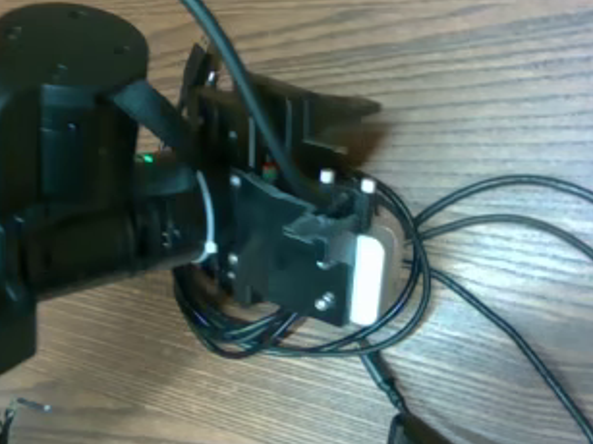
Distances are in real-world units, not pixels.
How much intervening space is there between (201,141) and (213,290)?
13.9 centimetres

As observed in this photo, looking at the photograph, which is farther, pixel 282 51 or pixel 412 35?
pixel 282 51

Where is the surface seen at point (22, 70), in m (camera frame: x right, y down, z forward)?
(-0.088, -0.049, 0.190)

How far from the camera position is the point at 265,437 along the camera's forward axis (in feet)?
1.313

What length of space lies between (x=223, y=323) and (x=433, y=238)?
142 millimetres

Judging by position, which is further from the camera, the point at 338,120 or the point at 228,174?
the point at 338,120

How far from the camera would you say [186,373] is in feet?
1.387

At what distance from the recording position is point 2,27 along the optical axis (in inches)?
7.94

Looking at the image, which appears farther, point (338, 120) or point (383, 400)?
point (383, 400)

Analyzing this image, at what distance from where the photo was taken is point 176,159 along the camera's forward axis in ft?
0.904

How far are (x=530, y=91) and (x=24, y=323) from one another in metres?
0.292

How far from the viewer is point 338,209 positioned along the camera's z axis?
0.265 meters

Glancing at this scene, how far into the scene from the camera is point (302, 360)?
1.303ft

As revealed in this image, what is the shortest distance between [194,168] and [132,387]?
0.732ft

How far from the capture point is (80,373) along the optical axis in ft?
1.485

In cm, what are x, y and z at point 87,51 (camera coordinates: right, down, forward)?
(-7.2, -5.9, 20.9)

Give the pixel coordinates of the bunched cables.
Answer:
(255, 338)

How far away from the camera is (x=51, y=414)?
0.459 meters
